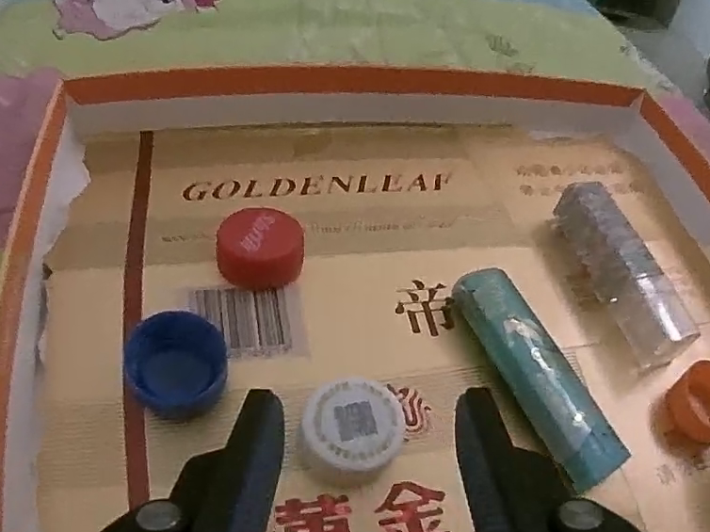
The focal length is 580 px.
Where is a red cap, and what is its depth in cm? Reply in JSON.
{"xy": [260, 246], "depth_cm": 18.5}
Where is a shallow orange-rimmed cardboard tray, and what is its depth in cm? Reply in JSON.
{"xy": [352, 88], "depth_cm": 25.6}
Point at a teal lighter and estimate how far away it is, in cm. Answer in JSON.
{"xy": [536, 376], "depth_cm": 17.4}
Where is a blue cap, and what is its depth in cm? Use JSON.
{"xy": [176, 362], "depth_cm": 16.2}
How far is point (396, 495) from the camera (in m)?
0.15
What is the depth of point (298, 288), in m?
0.19
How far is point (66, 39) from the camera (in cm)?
30.2
